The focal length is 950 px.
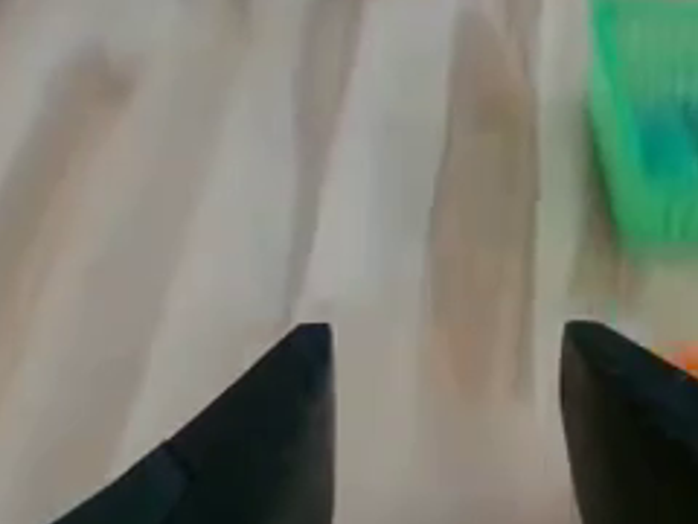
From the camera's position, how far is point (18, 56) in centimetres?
41.7

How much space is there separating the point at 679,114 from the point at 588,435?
1.129ft

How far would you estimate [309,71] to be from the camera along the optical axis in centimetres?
42.4

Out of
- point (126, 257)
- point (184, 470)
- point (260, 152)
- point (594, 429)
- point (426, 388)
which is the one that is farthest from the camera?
point (260, 152)

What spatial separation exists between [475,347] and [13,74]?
0.231 m

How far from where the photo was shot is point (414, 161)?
0.395 metres

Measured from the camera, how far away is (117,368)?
0.326 m

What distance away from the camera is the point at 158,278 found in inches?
13.79

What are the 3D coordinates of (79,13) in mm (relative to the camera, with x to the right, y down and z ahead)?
(-124, -115, 438)

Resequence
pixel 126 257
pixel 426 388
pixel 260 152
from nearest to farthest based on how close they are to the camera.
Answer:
1. pixel 426 388
2. pixel 126 257
3. pixel 260 152

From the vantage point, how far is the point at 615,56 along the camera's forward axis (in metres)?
0.391

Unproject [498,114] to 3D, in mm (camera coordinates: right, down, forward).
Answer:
(67, -65, 417)

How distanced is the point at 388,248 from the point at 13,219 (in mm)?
142

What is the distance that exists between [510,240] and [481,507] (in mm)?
112

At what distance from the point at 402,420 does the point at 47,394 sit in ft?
0.385

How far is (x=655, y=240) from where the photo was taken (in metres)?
0.365

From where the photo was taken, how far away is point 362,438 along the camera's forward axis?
31.6 centimetres

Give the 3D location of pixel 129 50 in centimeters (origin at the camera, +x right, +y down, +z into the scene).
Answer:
(-9.8, -9.5, 42.5)

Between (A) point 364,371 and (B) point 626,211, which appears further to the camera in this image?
(B) point 626,211

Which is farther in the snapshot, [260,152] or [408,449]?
[260,152]

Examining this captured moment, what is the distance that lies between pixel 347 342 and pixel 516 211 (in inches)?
3.70

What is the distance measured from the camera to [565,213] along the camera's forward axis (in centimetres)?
38.2

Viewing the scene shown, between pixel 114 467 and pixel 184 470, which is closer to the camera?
pixel 184 470
